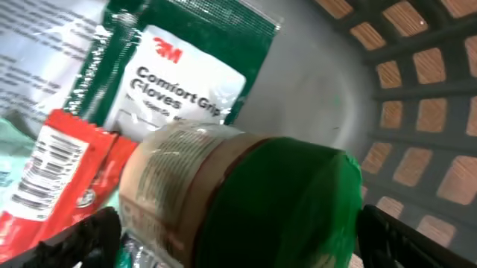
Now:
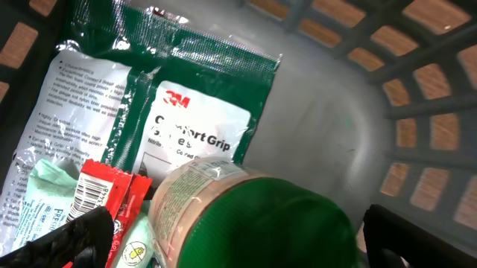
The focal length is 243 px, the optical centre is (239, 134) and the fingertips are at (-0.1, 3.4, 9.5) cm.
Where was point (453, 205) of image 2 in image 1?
[436, 182]
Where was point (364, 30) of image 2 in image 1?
[377, 5]
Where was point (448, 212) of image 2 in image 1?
[431, 188]
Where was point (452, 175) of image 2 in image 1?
[435, 155]
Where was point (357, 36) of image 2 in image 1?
[367, 11]
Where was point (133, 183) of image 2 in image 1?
[115, 145]
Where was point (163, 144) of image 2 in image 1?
[145, 101]
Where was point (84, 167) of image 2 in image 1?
[50, 120]
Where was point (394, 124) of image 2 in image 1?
[380, 106]
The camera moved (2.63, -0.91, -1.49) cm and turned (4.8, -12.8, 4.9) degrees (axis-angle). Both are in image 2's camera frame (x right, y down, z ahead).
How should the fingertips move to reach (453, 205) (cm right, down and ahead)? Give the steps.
In image 1: (436, 182)
Lens distortion: small
Without the rotation = (436, 182) rotated by (-4.8, 12.8, -4.9) degrees = (560, 194)
Shift in x = 560 − 453 = 107 px
Pixels from centre = 560 − 239 = 321 px
Depth = (focal length × move right − pixels from centre × move ahead) ÷ shift = (243 × 2.63 − 321 × (-1.49)) ÷ 107 = (639.09 − (-478.29)) ÷ 107 = 1117.38 ÷ 107 = 10.4 cm
Right of the camera ≈ 9.3 cm
Down from the camera ≈ 3.1 cm
From the fingertips = (right, down, depth) − fingertips = (9.3, 3.1, 10.4) − (-0.1, 3.4, 9.5) = (9.4, -0.3, 0.9) cm
Between the fingers? no
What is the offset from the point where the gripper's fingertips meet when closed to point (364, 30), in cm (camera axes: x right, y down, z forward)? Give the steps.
In image 1: (377, 5)
Lens distortion: small
Without the rotation = (377, 5) rotated by (-4.8, 12.8, -4.9) degrees = (438, -3)
Shift in x = 438 − 364 = 74 px
Pixels from centre = 438 − 239 = 199 px
Depth = (focal length × move right − pixels from centre × move ahead) ÷ shift = (243 × 2.63 − 199 × (-1.49)) ÷ 74 = (639.09 − (-296.51)) ÷ 74 = 935.6 ÷ 74 = 12.6 cm
Right of the camera ≈ 6.6 cm
Down from the camera ≈ -5.5 cm
From the fingertips = (right, down, depth) − fingertips = (6.6, -5.5, 12.6) − (-0.1, 3.4, 9.5) = (6.7, -8.9, 3.1) cm
Between the fingers? no
